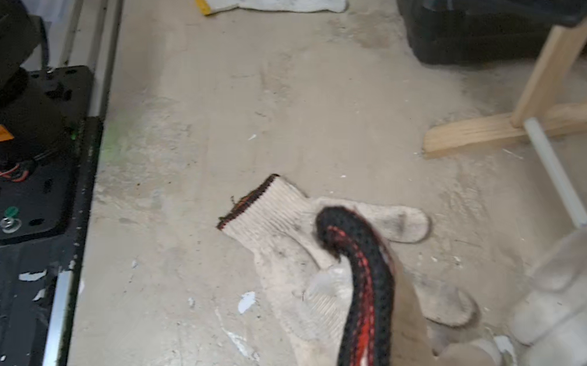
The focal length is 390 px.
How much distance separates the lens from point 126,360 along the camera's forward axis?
0.311 meters

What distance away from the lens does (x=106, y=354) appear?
316 mm

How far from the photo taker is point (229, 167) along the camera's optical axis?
403 millimetres

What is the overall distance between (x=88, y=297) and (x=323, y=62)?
0.317m

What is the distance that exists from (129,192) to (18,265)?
0.095m

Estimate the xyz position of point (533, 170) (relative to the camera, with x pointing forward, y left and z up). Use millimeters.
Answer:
(347, -235, 13)

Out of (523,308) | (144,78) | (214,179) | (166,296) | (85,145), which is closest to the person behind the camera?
(523,308)

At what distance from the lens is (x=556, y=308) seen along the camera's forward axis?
248mm

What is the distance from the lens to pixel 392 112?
0.416m

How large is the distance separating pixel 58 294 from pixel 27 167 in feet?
0.399

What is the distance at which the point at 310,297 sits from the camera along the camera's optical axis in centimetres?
30.0

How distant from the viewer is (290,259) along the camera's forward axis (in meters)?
0.327

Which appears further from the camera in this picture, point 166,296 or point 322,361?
point 166,296

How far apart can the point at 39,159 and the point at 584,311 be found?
46.9cm

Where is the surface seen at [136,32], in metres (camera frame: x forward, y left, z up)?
(0.544, 0.180, 0.168)

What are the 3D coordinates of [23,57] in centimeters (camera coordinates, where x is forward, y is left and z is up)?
(36.5, 20.0, 8.8)

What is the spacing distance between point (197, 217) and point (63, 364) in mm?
135

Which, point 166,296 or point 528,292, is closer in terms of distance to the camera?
point 528,292

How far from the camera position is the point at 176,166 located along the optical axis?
0.412 m

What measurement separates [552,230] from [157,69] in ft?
1.476

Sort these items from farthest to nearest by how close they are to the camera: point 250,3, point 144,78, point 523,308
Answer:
point 250,3 > point 144,78 > point 523,308

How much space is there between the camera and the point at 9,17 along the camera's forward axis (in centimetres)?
35.1

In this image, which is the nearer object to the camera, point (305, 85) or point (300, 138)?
point (300, 138)
